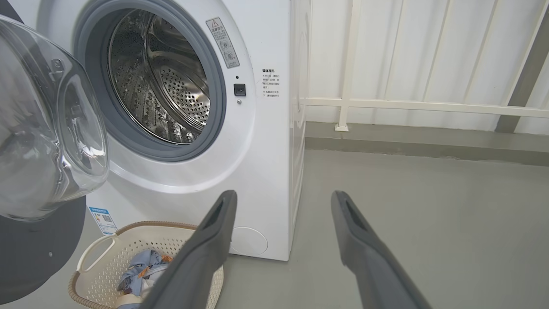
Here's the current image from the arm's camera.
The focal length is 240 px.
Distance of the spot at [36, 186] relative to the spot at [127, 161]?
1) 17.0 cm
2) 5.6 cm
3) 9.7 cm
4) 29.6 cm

4

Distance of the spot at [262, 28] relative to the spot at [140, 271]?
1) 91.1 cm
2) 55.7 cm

2

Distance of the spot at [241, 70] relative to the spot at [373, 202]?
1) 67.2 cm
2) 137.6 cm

1

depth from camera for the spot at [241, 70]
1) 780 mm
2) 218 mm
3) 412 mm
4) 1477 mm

3

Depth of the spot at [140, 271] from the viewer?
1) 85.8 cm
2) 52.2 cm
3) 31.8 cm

2

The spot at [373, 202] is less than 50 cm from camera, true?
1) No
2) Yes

1

